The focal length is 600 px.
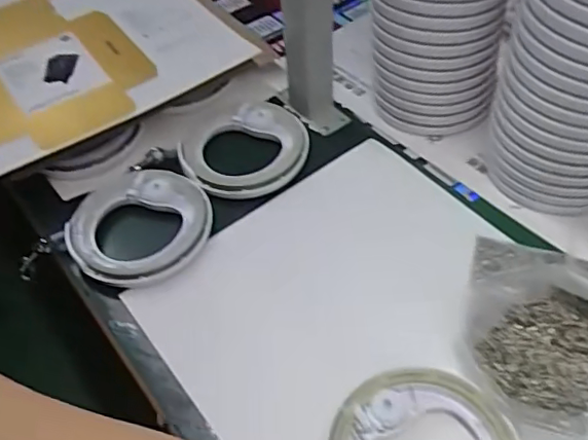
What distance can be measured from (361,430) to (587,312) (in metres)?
0.209

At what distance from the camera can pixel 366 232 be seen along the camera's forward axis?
1.923ft

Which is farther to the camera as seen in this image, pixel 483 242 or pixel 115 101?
pixel 115 101

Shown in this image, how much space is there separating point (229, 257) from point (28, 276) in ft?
0.638

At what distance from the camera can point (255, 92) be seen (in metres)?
0.699

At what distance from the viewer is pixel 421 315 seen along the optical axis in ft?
1.770

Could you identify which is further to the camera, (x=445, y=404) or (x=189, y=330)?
(x=189, y=330)

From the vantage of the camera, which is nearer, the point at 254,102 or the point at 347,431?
the point at 347,431

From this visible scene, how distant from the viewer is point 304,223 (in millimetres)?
591

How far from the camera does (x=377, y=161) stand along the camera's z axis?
0.619 meters

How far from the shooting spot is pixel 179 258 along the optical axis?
528mm

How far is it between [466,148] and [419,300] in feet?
0.616

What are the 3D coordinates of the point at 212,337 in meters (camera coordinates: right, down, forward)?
(-0.075, 0.107, 0.545)

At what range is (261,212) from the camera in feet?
1.940

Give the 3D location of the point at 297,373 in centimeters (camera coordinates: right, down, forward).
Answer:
(0.3, 13.9, 53.9)

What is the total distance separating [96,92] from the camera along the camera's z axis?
2.094 ft

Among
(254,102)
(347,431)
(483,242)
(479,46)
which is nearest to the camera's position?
(347,431)

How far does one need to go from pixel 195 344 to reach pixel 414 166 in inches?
11.27

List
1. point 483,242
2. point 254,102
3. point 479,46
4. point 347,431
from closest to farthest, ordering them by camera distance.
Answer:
point 347,431 < point 483,242 < point 479,46 < point 254,102

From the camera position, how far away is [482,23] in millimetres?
579

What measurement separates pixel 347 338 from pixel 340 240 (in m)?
0.096

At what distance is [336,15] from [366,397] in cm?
57.4

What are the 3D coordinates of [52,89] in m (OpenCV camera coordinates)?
(-0.262, -0.141, 0.648)
